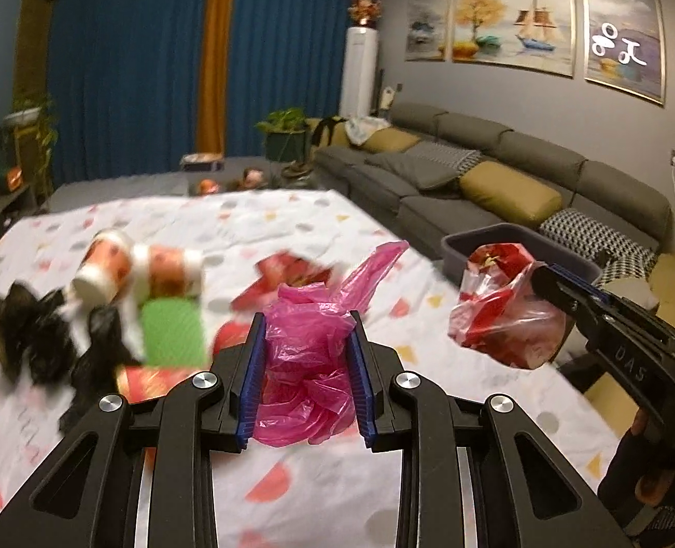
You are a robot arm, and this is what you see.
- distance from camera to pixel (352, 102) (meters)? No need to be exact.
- Around 3.14 meters.
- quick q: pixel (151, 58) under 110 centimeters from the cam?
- no
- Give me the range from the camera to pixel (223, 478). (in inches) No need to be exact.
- The depth is 7 inches.
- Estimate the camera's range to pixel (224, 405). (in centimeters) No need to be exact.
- That's 7 centimeters.
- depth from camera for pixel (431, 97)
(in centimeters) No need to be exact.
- 261 centimeters or so.
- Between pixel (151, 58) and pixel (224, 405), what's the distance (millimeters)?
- Just about 3477 millimeters.
